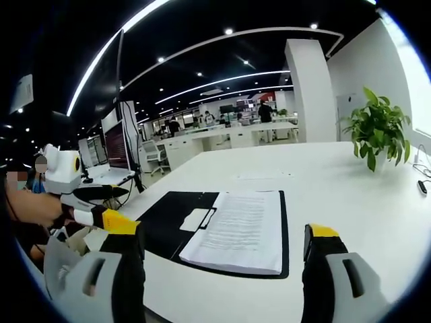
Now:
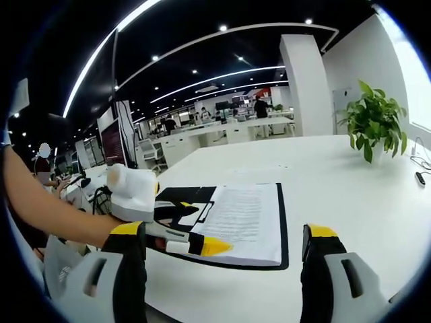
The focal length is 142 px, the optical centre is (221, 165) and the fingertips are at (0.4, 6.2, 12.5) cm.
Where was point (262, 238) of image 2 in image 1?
[264, 247]
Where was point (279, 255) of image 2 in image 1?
[280, 264]
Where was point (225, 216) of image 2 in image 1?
[228, 223]
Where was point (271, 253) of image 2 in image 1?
[272, 262]
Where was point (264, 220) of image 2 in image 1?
[266, 228]
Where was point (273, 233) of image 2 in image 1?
[275, 241]
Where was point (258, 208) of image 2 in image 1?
[260, 216]
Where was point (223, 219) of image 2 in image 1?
[225, 227]
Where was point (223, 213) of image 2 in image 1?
[226, 220]
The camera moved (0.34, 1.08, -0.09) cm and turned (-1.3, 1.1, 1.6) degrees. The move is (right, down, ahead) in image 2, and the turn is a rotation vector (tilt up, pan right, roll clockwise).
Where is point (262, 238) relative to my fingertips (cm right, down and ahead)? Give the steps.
In image 1: (264, 247)
Lens distortion: too large to triangulate
Depth by eye ≈ 25.6 cm
Right of the camera ≈ 8.6 cm
Down from the camera ≈ 15.1 cm
Offset = (right, down, depth) - fingertips = (8.6, 15.1, 25.6) - (0.4, 6.2, 12.5) = (8.2, 8.9, 13.1) cm
Would closing now pinch that exact spot? no
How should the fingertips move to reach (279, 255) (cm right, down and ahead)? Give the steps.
In image 1: (280, 264)
Lens distortion: too large to triangulate
Depth by eye ≈ 20.5 cm
Right of the camera ≈ 10.7 cm
Down from the camera ≈ 16.5 cm
Offset = (right, down, depth) - fingertips = (10.7, 16.5, 20.5) - (0.4, 6.2, 12.5) = (10.3, 10.3, 8.0) cm
Would closing now pinch that exact spot? no
